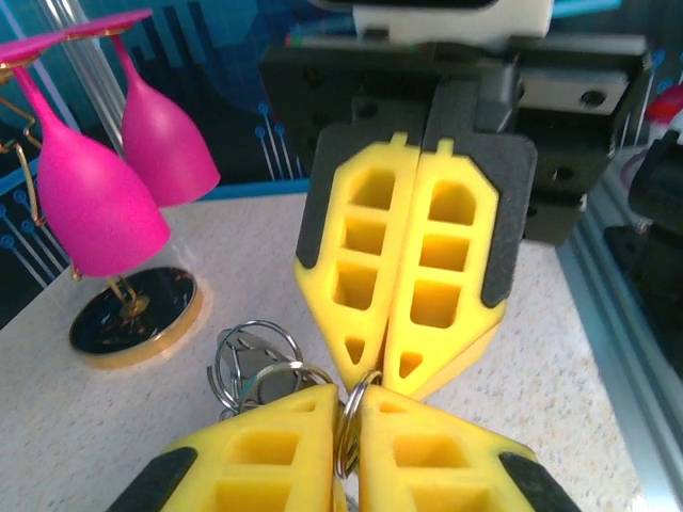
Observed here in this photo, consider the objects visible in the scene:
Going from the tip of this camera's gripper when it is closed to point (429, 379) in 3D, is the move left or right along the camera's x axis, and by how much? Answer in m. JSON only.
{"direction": "right", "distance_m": 0.018}

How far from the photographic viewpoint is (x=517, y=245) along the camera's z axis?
90 mm

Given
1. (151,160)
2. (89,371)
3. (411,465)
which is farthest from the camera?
(89,371)

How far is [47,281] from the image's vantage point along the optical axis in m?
0.619

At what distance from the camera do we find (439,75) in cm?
10.3

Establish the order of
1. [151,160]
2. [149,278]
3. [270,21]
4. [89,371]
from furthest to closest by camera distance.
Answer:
[270,21] > [149,278] > [89,371] > [151,160]

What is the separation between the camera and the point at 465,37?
112 mm

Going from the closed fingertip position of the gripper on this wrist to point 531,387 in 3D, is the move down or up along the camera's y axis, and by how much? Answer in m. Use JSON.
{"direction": "down", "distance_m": 0.076}

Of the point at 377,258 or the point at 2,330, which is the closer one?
the point at 377,258

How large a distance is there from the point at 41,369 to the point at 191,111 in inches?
18.22

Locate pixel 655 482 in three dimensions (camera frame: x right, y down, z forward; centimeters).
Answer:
(21.1, 15.2, 27.6)

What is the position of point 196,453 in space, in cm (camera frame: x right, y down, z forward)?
(-2.2, 3.0, 6.3)

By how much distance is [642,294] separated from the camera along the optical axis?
0.395 m

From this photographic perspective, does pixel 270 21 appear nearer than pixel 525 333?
No

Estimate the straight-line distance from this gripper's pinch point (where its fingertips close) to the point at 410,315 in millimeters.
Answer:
25

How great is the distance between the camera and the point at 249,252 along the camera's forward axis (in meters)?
0.587

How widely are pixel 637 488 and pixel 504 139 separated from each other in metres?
0.302

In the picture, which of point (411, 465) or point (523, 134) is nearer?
point (411, 465)

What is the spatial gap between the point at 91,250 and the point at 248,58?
0.444 meters

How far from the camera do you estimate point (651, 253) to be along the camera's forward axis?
378mm

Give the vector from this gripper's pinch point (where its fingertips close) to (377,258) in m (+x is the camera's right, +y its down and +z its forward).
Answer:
(0.007, -0.033, 0.003)

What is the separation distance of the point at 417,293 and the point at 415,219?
17 mm

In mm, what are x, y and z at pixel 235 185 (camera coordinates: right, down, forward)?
(-203, -134, 794)

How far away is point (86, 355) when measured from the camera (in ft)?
1.475

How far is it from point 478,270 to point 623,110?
6.4cm

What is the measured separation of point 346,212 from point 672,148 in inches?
13.67

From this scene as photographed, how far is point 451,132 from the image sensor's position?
0.098 meters
